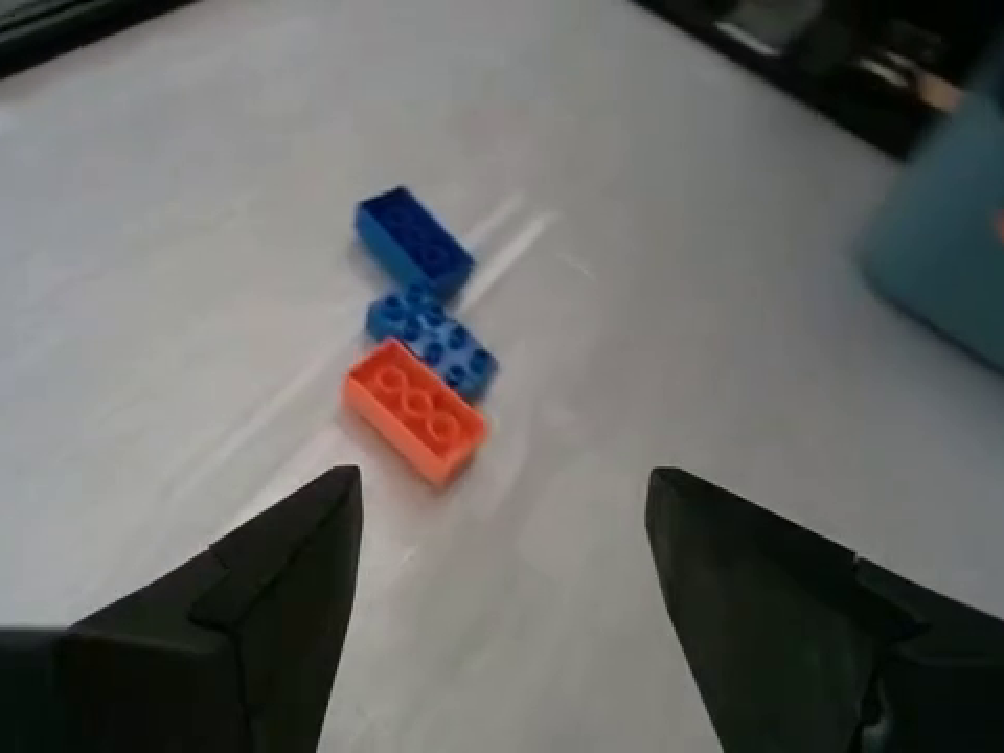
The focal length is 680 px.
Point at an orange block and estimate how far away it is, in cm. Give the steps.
Pixel: (396, 390)
Edges: (362, 361), (467, 460)
Span in the image = sqrt((467 - 362)**2 + (460 - 361)**2) = 144 px
Actual span ~ 6.6 cm
Depth = focal length * actual span / span in the image = 680 * 6.6 / 144 = 31.2 cm
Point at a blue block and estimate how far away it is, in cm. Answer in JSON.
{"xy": [413, 247], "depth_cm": 35.8}
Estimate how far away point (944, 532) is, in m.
0.36
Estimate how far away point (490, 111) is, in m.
0.47
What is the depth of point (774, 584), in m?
0.07
